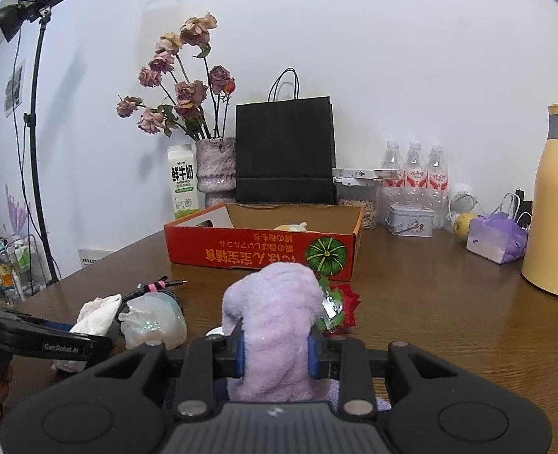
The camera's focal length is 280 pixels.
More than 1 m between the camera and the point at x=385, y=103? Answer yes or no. no
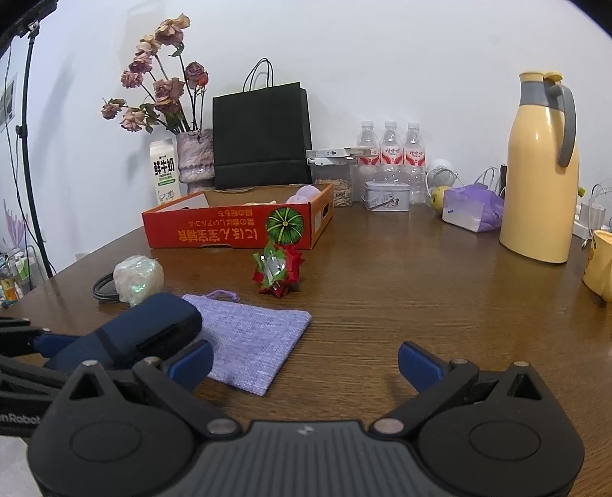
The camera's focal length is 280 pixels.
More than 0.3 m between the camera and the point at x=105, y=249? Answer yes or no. yes
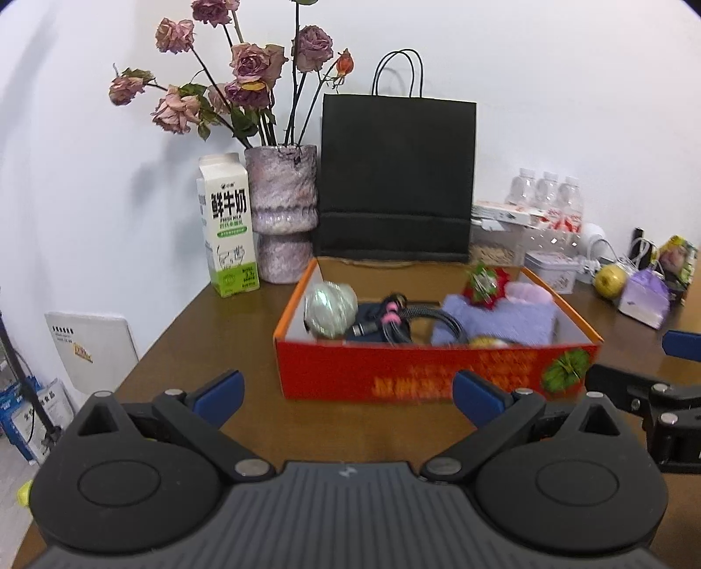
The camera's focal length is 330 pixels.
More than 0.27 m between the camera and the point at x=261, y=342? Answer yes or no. yes
